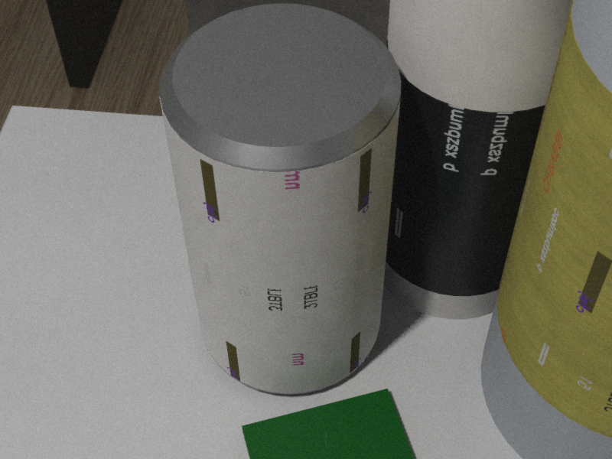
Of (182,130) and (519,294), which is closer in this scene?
(182,130)

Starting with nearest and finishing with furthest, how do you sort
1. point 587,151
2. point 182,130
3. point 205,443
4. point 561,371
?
point 587,151, point 182,130, point 561,371, point 205,443

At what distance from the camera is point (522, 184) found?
11.52 inches

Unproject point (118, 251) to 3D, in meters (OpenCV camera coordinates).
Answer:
(-0.074, 0.009, 0.369)

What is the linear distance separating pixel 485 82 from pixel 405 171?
0.171 ft

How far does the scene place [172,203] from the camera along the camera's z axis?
0.385m

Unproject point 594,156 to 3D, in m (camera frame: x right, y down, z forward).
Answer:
(0.065, -0.016, 0.211)

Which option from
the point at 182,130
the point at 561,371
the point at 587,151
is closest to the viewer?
the point at 587,151

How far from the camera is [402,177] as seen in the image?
0.305m

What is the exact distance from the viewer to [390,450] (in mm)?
310

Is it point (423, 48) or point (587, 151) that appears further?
point (423, 48)

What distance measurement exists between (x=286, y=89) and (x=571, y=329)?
0.326 ft

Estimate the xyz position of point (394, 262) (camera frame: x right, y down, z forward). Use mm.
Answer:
(32, 12, 339)

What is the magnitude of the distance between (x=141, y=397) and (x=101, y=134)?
134mm

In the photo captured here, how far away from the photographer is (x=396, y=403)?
32.5 cm

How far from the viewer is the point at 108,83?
1.788 metres

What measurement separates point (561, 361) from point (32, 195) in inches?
9.03

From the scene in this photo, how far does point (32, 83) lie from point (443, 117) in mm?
1637

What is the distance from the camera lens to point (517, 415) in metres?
0.300

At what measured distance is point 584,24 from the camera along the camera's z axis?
0.203m

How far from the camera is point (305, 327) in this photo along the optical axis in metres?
0.292

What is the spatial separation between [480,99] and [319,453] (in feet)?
0.419
